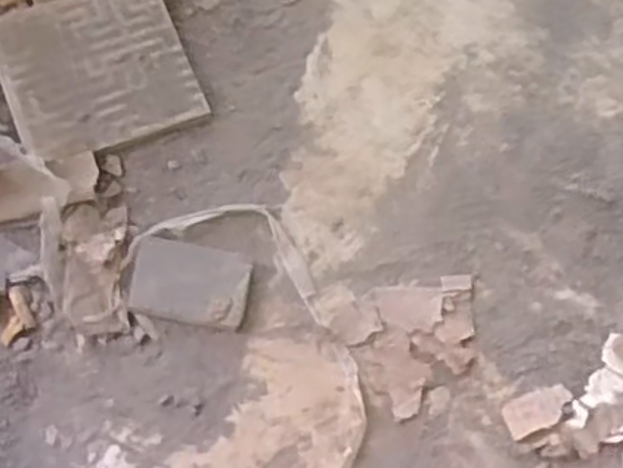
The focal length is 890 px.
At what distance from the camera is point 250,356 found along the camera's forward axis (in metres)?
0.622

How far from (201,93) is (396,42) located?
0.164 metres

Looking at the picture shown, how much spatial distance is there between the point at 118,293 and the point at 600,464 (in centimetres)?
35.0

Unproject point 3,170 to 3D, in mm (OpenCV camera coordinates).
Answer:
(-219, -45, 648)

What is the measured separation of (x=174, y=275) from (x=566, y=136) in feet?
1.040

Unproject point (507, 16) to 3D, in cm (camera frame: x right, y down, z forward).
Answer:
(16.2, -17.9, 73.6)

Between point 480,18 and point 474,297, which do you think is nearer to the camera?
point 474,297

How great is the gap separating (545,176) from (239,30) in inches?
10.49

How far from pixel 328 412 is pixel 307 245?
0.404ft

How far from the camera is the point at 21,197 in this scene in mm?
648

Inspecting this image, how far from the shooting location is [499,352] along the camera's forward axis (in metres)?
0.628

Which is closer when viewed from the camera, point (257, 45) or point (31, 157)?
point (31, 157)

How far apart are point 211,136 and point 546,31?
0.945 ft

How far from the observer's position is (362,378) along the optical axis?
0.617 m

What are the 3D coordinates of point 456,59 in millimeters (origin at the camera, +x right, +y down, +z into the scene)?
(118, -141, 722)

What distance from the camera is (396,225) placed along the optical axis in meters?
0.665

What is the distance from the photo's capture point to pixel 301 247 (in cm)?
65.4

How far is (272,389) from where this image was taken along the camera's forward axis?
2.019 feet

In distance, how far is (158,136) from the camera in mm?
678

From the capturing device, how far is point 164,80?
68.9 cm

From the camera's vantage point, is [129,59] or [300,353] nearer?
[300,353]
